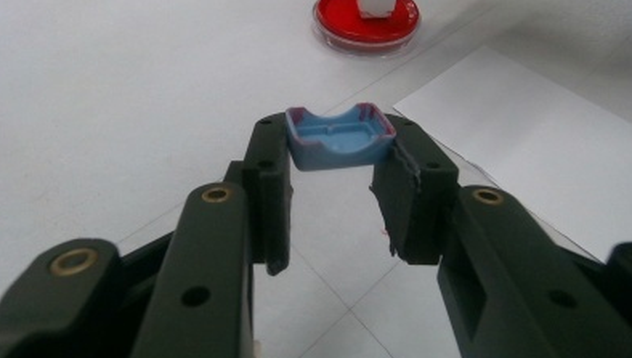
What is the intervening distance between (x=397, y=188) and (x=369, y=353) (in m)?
0.084

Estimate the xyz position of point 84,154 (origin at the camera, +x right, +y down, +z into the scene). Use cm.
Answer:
(-12.8, -1.3, 18.9)

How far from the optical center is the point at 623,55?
261mm

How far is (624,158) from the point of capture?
203 millimetres

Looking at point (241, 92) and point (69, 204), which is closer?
point (69, 204)

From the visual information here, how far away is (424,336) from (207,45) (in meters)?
0.228

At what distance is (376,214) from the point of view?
175 mm

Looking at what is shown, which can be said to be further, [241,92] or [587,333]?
[241,92]

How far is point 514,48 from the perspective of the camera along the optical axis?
0.854 ft

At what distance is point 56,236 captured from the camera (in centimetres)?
16.1

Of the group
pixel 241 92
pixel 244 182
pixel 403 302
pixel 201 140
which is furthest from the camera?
pixel 241 92

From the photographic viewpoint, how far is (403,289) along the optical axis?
0.154m

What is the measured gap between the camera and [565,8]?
0.969 ft

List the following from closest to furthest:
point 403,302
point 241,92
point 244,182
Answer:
point 244,182, point 403,302, point 241,92

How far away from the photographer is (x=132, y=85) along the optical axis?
0.221 metres

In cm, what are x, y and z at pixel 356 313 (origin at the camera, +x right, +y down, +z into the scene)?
(1.7, 5.7, 14.8)

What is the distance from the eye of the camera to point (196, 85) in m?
0.224

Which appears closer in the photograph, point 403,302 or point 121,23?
point 403,302

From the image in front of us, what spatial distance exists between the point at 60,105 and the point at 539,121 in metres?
0.297

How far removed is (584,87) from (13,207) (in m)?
0.348

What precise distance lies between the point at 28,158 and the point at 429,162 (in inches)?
8.32

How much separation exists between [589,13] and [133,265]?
380mm

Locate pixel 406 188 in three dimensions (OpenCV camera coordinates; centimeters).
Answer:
(2.1, 0.2, 8.2)
